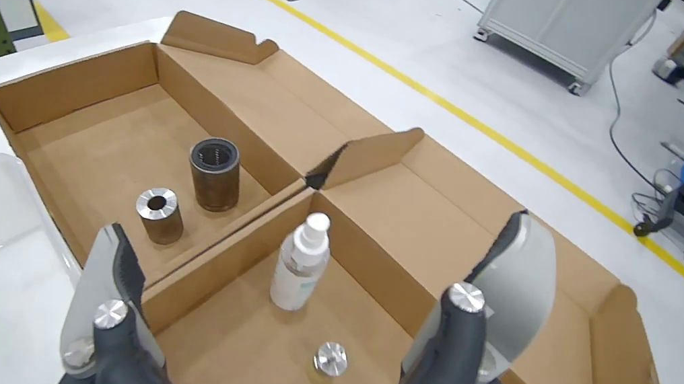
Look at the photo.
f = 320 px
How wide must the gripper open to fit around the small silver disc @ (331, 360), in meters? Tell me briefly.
Approximately 0.027 m.
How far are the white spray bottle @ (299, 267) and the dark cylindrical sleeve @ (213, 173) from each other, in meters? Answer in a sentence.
The distance is about 0.138 m.
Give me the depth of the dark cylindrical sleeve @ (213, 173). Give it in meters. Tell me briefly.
About 0.323 m from the camera.
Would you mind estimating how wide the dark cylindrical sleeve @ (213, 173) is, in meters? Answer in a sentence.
I'd say 0.048 m.
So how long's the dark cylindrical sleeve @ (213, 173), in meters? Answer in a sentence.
It's 0.084 m long.
